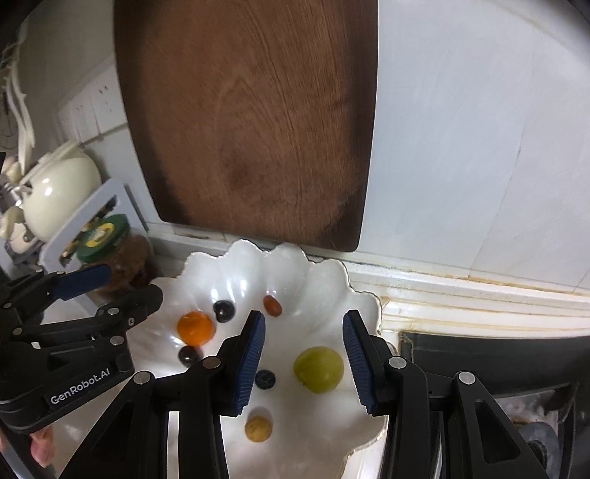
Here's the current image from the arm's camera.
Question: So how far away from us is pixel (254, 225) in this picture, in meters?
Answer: 0.257 meters

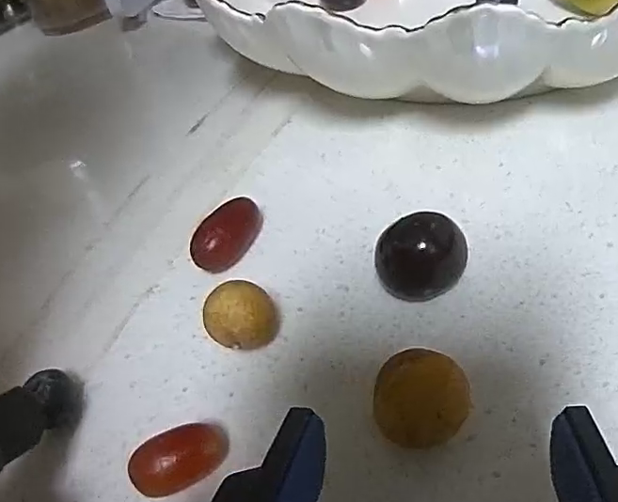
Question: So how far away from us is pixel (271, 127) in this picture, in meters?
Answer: 0.268 meters

